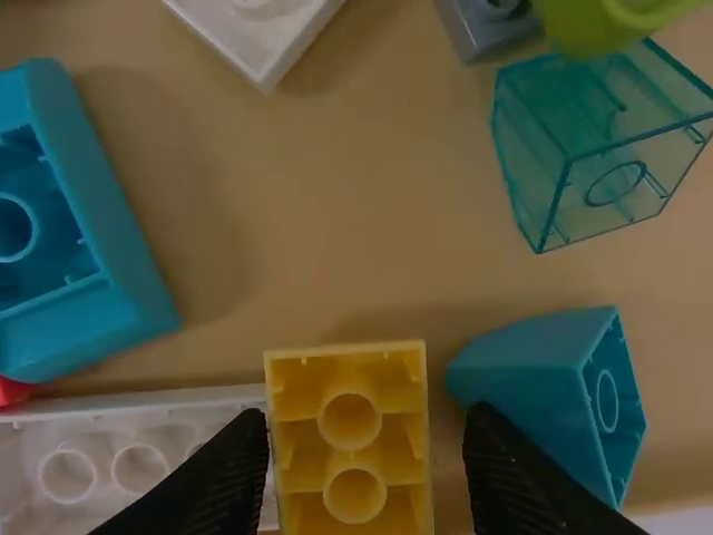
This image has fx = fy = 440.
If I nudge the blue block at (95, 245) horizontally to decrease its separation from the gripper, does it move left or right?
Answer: Right.
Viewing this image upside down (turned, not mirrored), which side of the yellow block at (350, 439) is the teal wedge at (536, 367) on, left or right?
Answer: Left.
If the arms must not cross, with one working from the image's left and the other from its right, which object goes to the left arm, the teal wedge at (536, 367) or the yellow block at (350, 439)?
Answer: The yellow block.
